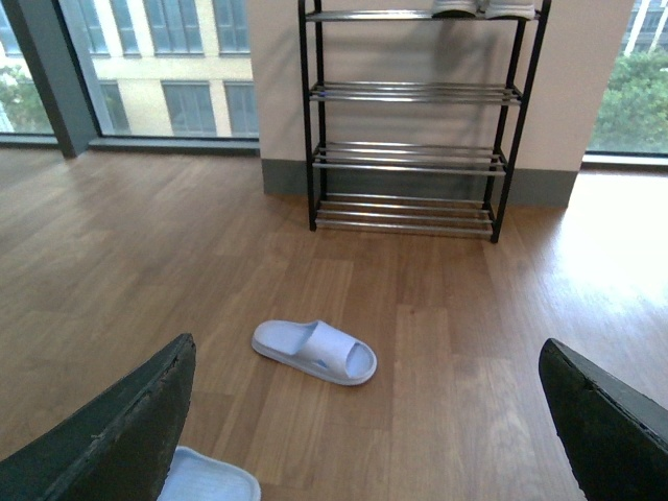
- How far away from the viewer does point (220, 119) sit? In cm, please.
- I'd estimate 180.9 centimetres.
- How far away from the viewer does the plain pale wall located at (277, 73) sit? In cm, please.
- I'd estimate 117.1 centimetres.
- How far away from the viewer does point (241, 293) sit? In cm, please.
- I'd estimate 94.4 centimetres.
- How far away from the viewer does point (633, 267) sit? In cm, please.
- I'd estimate 102.1 centimetres.
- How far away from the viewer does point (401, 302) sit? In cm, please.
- I'd estimate 91.4 centimetres.
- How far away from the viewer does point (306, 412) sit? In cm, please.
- I'd estimate 69.3 centimetres.
